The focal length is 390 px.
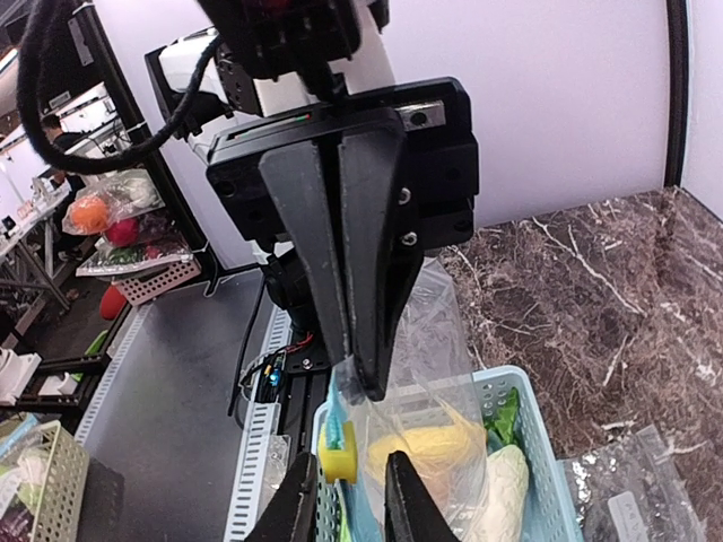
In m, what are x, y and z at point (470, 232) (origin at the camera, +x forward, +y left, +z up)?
(0.159, -0.051, 0.017)

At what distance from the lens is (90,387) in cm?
63.3

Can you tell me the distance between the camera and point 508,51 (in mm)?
520

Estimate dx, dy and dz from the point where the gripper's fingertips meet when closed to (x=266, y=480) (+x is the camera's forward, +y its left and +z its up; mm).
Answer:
(308, 100, -192)

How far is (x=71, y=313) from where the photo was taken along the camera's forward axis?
267.8cm

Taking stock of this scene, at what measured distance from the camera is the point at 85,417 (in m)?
0.563

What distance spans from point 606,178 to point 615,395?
0.480 m

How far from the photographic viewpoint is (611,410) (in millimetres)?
339

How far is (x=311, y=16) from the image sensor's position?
0.085 m

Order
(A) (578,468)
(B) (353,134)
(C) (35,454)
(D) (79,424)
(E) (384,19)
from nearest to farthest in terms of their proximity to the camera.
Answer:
(B) (353,134) < (E) (384,19) < (A) (578,468) < (C) (35,454) < (D) (79,424)

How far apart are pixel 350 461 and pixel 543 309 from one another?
1.561ft

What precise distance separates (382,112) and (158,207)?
688 mm

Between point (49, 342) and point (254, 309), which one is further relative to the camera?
point (49, 342)

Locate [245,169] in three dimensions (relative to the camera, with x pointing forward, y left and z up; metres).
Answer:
(0.130, 0.037, 0.036)

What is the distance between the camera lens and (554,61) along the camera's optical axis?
20.53 inches

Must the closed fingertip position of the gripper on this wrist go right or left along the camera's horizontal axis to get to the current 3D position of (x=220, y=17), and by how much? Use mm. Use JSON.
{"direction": "left", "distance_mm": 33}

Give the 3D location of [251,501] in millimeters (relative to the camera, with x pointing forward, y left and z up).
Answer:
(382, 114, -264)

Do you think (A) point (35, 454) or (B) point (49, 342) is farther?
(B) point (49, 342)

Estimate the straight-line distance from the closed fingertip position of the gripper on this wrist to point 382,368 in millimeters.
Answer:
29

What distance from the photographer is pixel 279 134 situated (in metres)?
0.127

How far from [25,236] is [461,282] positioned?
3.467 m

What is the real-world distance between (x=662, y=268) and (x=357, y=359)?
0.590 meters

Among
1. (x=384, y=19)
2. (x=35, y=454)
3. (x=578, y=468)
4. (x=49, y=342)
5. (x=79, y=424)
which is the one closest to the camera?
(x=384, y=19)

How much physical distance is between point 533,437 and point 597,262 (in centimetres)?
33.9

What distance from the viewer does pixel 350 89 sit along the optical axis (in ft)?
0.448

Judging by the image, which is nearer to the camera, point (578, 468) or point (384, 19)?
point (384, 19)

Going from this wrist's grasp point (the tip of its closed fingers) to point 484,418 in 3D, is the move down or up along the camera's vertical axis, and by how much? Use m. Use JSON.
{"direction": "down", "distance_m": 0.099}
